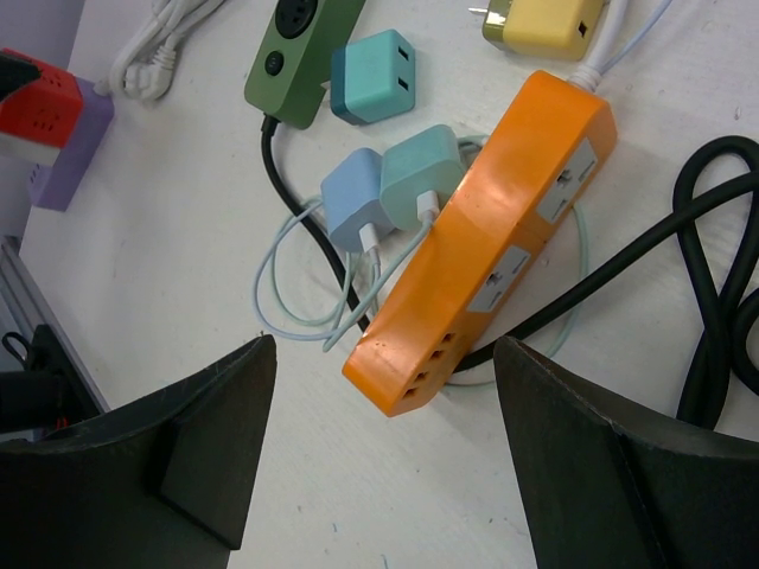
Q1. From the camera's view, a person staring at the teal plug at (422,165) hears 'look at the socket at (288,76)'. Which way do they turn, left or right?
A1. left

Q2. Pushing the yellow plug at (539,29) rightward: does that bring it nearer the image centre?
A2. no

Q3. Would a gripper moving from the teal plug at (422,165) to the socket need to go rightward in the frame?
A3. no

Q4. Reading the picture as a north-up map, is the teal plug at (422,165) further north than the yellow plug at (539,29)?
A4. no

